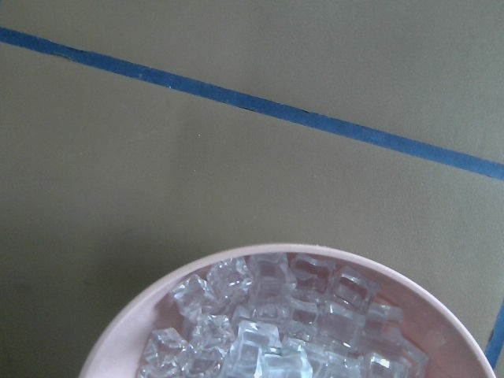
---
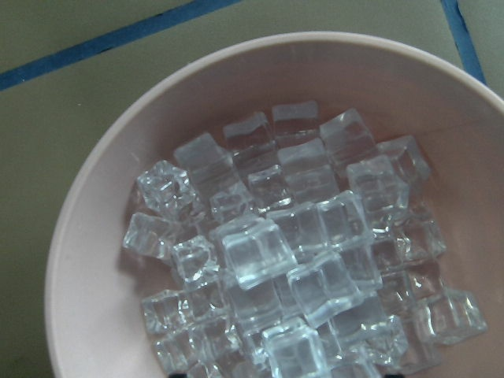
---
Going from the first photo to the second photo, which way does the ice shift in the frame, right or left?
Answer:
Right
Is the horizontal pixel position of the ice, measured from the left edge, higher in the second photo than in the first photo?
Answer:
Yes
